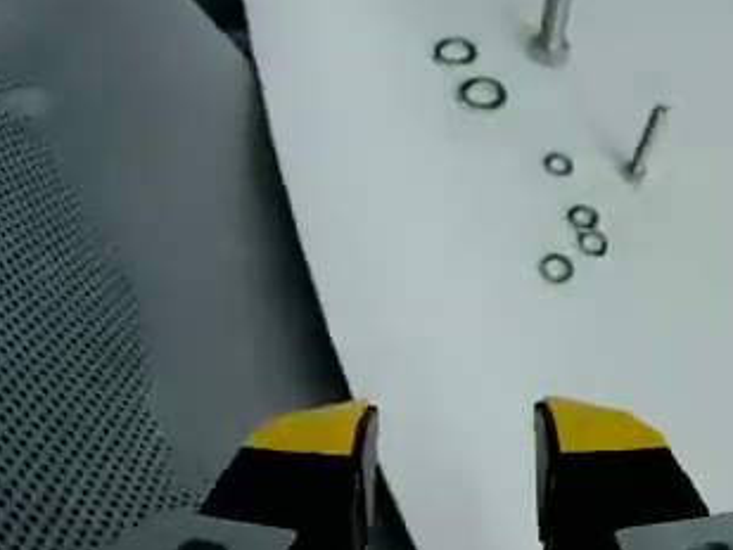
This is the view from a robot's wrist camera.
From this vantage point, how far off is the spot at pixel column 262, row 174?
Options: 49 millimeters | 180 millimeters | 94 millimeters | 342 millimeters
342 millimeters
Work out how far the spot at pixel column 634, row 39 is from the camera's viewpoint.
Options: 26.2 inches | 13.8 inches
13.8 inches
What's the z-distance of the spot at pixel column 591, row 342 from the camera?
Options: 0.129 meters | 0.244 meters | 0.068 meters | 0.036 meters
0.244 meters
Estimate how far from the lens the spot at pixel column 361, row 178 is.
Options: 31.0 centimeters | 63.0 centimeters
31.0 centimeters
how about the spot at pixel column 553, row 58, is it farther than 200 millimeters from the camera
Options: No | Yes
Yes
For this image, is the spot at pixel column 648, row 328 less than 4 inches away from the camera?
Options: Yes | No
No
